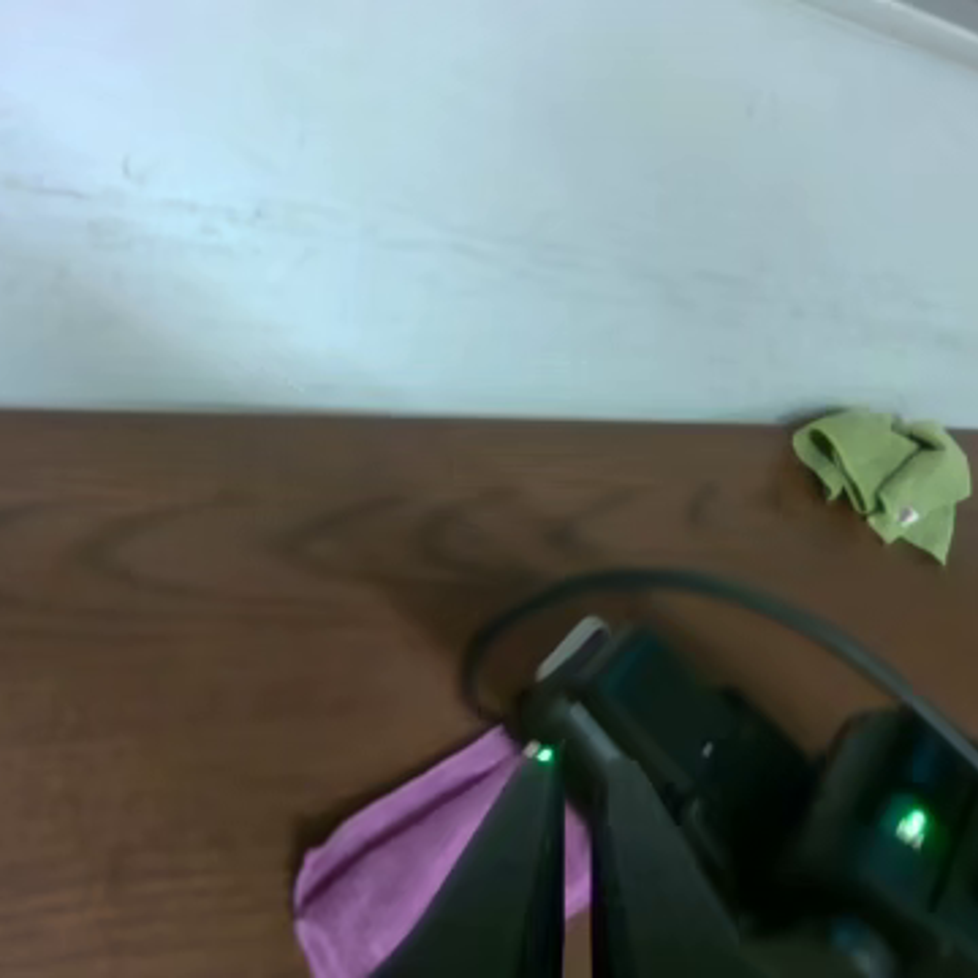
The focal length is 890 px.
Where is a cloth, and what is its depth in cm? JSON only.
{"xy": [886, 460], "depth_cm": 81.5}
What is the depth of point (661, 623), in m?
0.660
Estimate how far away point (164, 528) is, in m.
0.535
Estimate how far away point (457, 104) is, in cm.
48.9
